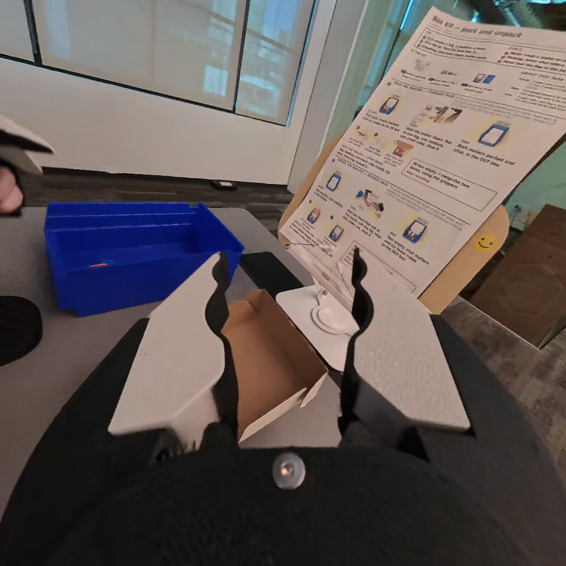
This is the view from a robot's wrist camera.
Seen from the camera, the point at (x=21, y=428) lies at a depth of 32.0 centimetres.
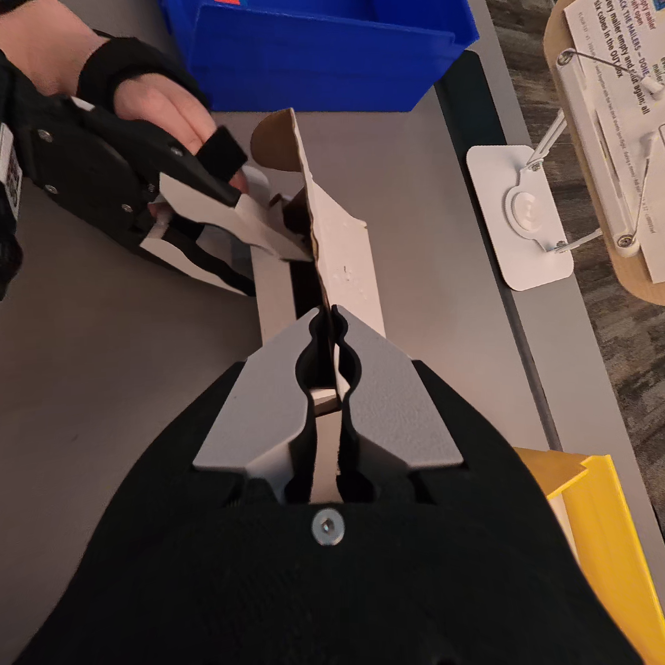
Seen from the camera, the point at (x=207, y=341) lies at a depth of 25.9 centimetres.
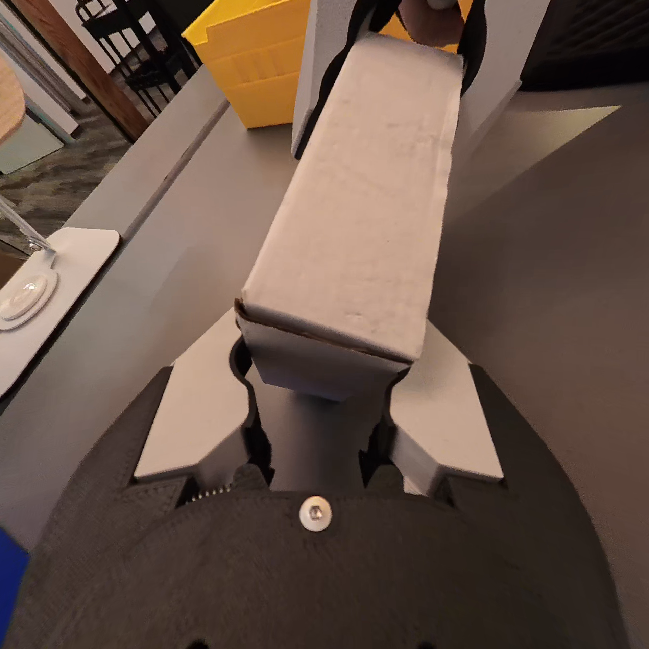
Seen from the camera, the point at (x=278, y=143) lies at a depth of 33.1 centimetres.
